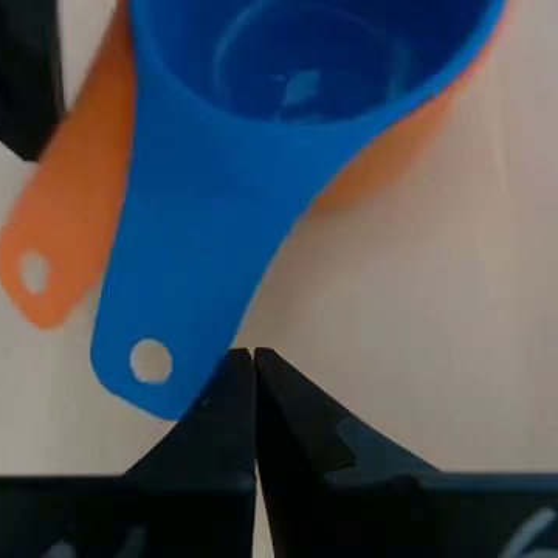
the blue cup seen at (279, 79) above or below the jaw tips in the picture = above
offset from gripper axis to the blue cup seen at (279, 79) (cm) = right by 1, up by 6
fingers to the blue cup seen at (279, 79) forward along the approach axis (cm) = 7
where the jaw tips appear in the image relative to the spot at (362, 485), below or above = above
